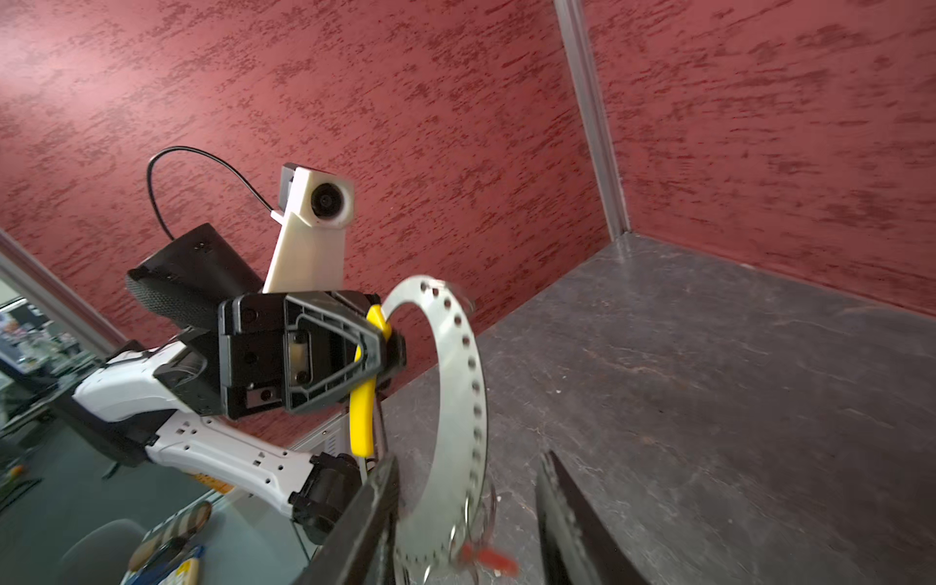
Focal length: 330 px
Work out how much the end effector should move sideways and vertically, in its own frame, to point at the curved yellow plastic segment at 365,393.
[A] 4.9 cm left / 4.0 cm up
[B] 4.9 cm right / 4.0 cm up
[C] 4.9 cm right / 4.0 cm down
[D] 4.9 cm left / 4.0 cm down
D
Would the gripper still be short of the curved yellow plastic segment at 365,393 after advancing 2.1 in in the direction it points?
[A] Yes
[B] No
A
